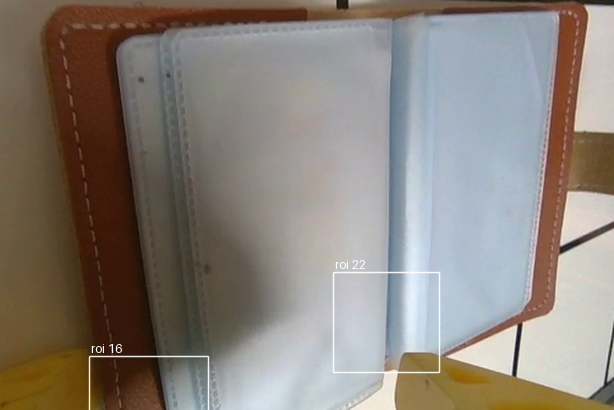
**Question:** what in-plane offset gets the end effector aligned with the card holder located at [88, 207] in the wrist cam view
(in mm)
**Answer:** Left: 28 mm, up: 33 mm.

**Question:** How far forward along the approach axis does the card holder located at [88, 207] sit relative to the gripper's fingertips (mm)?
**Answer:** 6 mm.

